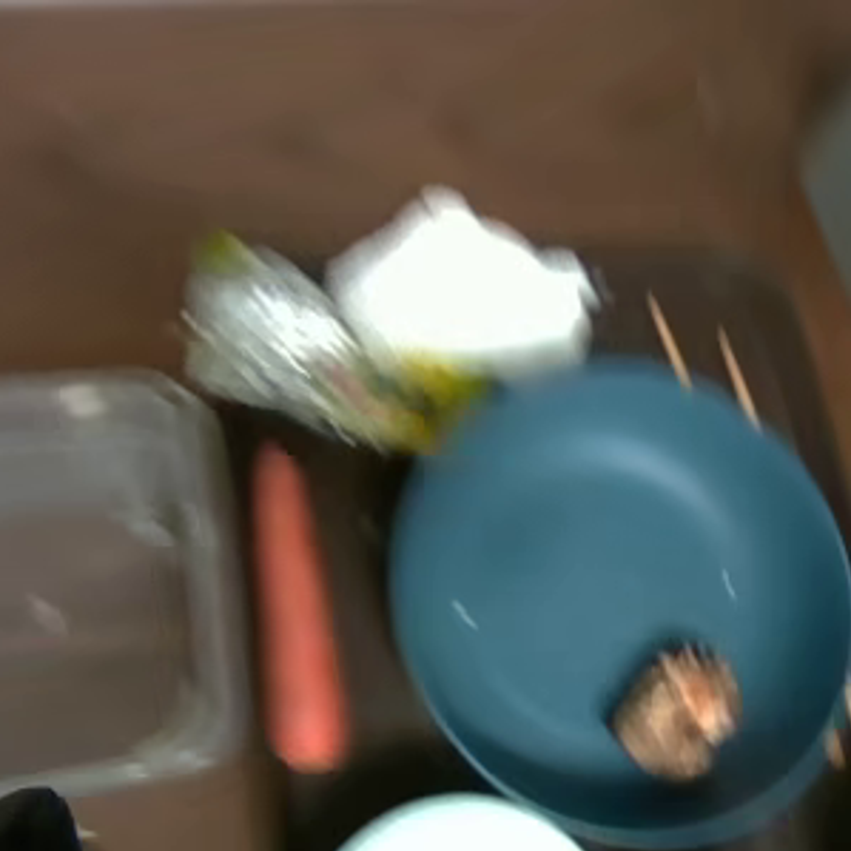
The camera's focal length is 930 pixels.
Q1. Can you tell me whether the carrot or the white tissue is closer to the camera?
[A] the white tissue
[B] the carrot
A1. [B] the carrot

Q2. The white tissue width?
[A] 7 centimeters
[B] 10 centimeters
A2. [A] 7 centimeters

Q3. What's the real length of the white tissue, longest dimension?
[A] 24 centimeters
[B] 87 centimeters
[C] 13 centimeters
[D] 46 centimeters
A3. [C] 13 centimeters

